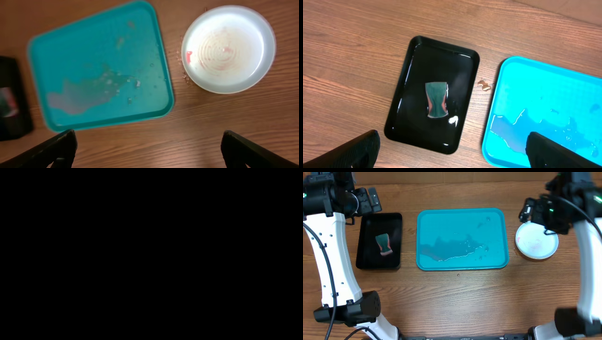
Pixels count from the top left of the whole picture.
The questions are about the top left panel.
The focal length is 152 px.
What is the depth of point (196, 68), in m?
0.367
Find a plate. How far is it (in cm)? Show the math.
Position in the image: (229, 28)
Edge pixels: (181, 49), (275, 49)
Span in pixels = 275 - 181 = 94 px
Real span ~ 19.5 cm
Distance = focal length * real span / span in pixels = 152 * 19.5 / 94 = 31.5 cm
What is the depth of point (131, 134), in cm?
43.0
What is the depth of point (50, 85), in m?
0.482
